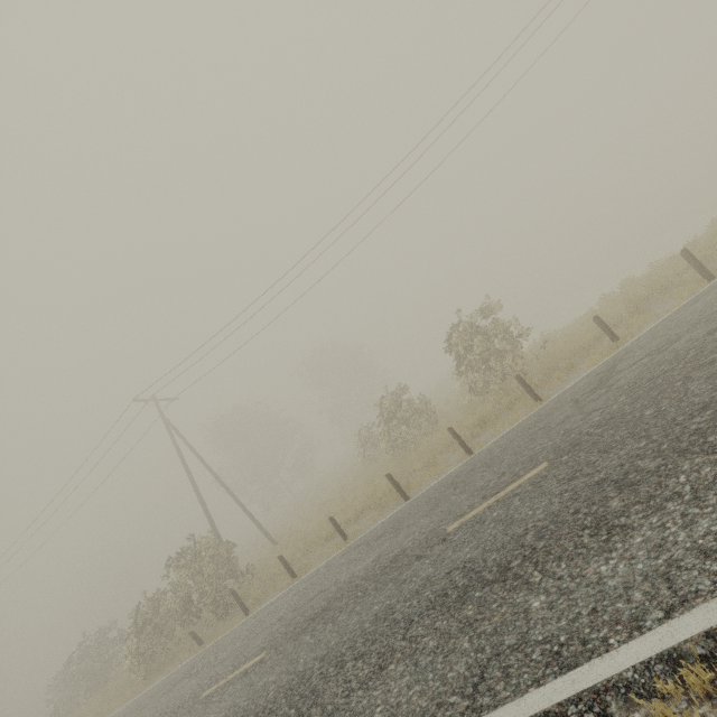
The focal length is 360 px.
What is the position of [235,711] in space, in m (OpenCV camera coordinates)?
(-2.26, 6.52, 6.62)

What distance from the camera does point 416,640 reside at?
15.7 ft

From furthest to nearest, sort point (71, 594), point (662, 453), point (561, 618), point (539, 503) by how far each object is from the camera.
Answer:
point (71, 594) → point (539, 503) → point (662, 453) → point (561, 618)

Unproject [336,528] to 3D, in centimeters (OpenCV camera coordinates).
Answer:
(-73, 570, 1203)

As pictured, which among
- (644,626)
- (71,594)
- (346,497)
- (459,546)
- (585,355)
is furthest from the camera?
(71,594)

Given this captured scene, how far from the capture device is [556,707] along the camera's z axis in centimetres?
296

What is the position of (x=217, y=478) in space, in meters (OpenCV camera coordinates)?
(-8.40, 7.19, 21.41)

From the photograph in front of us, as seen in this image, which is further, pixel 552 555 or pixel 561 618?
pixel 552 555

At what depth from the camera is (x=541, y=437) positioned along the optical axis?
749cm

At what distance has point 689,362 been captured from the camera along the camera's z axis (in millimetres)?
5836

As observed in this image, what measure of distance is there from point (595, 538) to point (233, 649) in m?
10.5

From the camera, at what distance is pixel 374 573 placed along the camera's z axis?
7539 mm

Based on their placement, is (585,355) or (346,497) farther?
(346,497)

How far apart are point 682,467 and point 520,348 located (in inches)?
353

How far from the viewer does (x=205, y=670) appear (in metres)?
10.1

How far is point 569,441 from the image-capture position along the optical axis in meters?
6.41

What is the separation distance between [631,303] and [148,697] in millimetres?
20483

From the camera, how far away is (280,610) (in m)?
10.1

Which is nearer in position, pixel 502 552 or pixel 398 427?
pixel 502 552

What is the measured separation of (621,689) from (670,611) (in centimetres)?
74

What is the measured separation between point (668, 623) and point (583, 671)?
80cm
